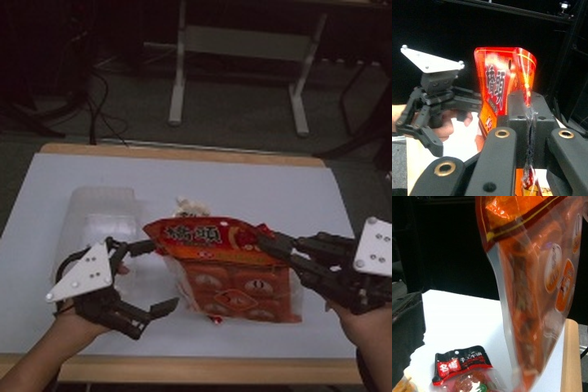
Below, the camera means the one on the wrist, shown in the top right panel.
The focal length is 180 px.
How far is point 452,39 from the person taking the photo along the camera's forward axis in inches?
47.54

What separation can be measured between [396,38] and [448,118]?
998 mm

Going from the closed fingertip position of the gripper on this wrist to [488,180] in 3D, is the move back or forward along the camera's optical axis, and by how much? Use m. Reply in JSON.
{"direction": "back", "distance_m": 0.061}

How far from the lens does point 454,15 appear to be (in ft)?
3.688

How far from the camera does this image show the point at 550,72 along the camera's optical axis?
1653 mm

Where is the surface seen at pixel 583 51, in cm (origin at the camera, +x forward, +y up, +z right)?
(152.1, 42.2, 84.0)

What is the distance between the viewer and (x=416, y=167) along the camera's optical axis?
471 millimetres

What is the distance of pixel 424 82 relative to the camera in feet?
0.879

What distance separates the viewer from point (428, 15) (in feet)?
3.554

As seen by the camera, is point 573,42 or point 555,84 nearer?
point 573,42

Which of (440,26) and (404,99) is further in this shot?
(404,99)

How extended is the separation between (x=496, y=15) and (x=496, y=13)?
1.0 centimetres

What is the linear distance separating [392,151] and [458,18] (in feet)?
3.311

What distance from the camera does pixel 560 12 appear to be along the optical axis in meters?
1.363

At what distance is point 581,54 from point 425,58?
1458 mm

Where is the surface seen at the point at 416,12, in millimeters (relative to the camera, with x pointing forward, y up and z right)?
(1058, 492, -418)

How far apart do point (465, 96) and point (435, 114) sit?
0.058 metres

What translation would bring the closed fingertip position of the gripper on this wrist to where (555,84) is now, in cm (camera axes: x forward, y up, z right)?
(156.1, 13.7, 61.9)

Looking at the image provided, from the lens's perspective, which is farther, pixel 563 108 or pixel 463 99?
pixel 563 108

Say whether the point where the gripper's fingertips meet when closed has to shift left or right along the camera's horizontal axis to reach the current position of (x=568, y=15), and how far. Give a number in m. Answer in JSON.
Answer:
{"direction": "right", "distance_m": 0.615}

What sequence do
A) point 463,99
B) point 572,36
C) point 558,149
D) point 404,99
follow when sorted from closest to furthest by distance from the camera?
1. point 558,149
2. point 463,99
3. point 404,99
4. point 572,36

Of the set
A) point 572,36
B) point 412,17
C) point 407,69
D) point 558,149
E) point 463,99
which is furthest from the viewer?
point 572,36

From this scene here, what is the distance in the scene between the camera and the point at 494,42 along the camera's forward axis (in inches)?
51.46

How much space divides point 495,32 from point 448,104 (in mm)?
1094

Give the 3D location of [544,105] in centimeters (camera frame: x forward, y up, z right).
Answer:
(9.2, -0.4, 2.9)

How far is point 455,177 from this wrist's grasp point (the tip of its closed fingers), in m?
0.066

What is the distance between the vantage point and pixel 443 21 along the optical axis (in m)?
1.127
